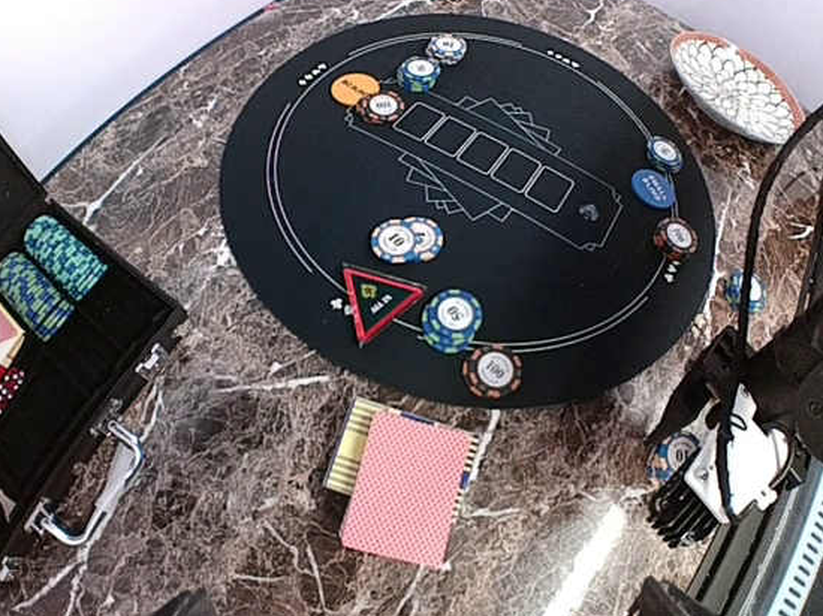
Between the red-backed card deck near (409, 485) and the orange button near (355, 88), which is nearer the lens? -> The red-backed card deck.
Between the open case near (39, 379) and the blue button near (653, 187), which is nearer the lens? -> The open case.
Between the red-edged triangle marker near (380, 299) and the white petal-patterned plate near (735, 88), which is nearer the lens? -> The red-edged triangle marker.
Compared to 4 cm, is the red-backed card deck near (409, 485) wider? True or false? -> True.
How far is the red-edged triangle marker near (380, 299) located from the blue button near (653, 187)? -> 29.3 cm.
